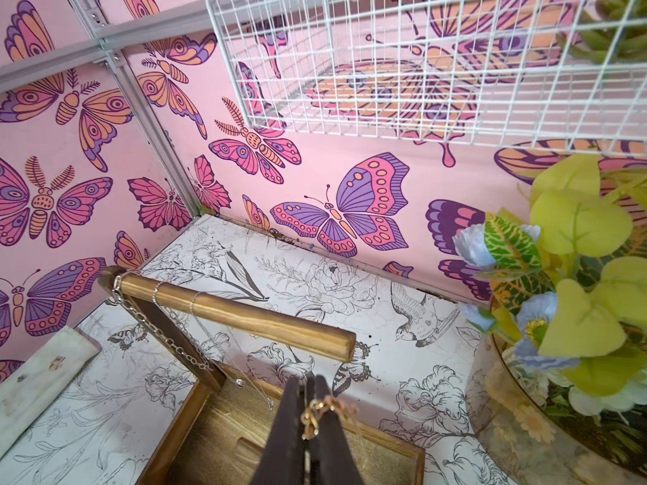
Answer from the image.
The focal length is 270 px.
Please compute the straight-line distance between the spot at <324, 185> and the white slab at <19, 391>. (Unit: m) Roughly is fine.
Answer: It comes to 0.62 metres.
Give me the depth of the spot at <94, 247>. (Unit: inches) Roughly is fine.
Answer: That's 23 inches.
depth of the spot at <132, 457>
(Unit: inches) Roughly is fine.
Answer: Roughly 14 inches.
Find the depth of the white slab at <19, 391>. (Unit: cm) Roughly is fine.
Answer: The white slab at <19, 391> sits about 43 centimetres away.
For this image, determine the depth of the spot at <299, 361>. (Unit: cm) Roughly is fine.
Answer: I'd say 42 centimetres.
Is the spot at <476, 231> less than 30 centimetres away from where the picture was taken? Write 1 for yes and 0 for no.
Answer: 1
